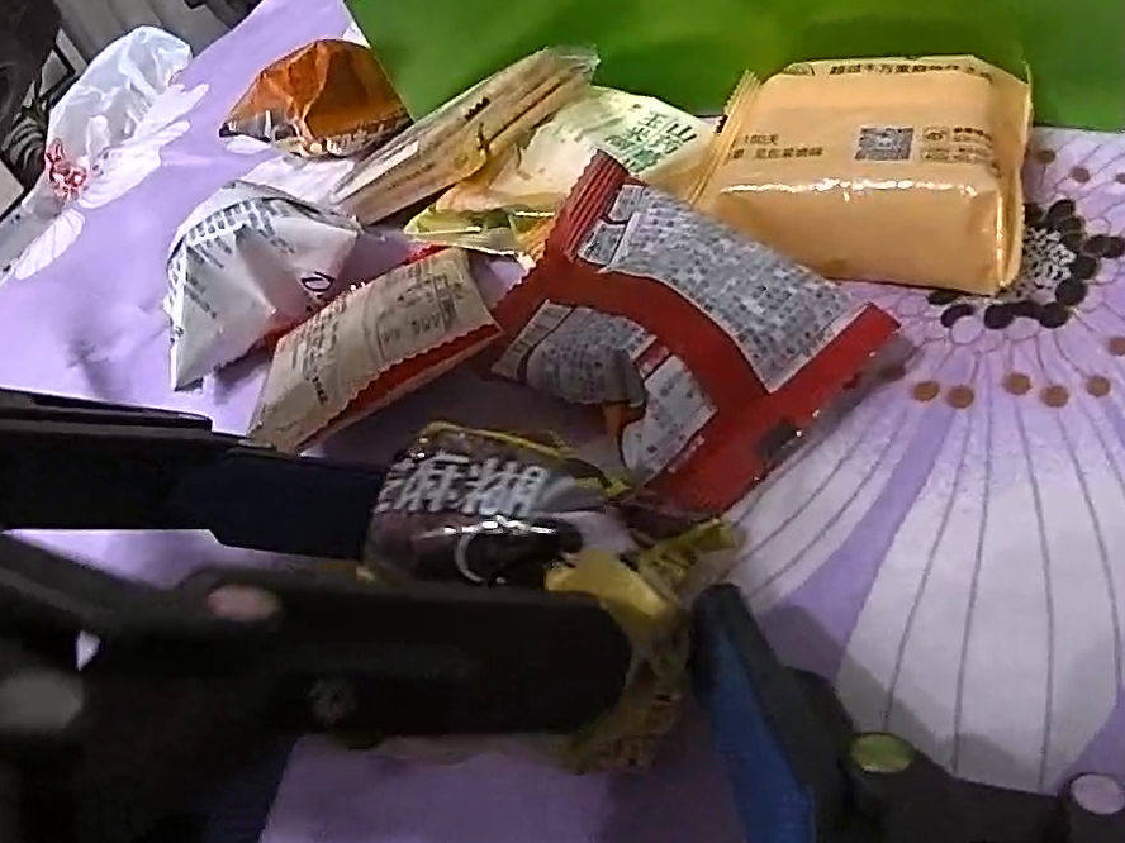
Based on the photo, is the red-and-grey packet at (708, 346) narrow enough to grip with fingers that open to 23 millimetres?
Nope.
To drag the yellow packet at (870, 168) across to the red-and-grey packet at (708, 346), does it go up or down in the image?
Down.
